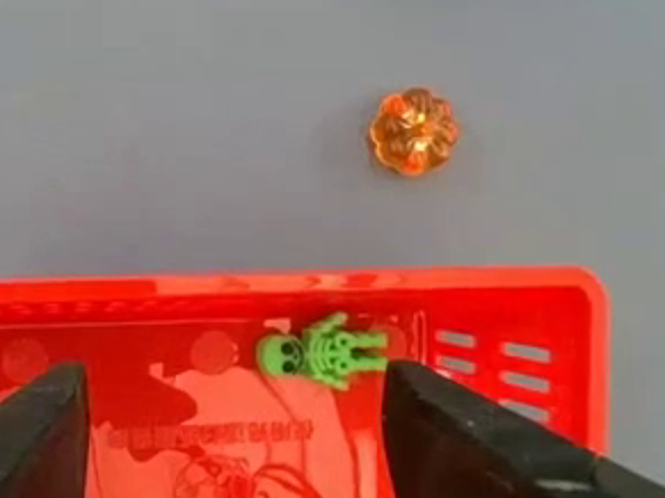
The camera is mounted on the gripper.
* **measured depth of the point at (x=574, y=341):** 17.7cm
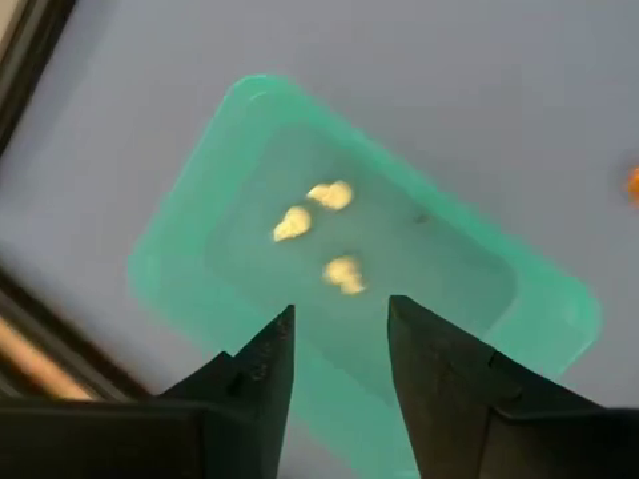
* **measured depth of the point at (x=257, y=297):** 26.7cm
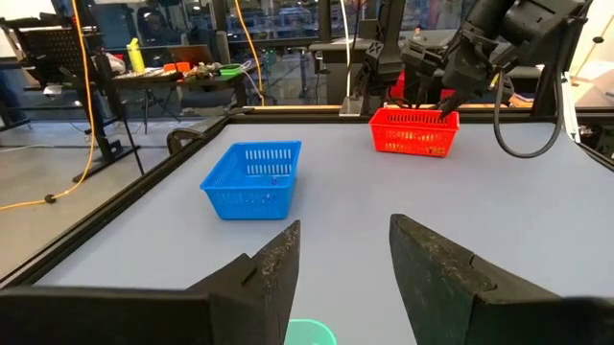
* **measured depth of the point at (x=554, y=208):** 39.1cm
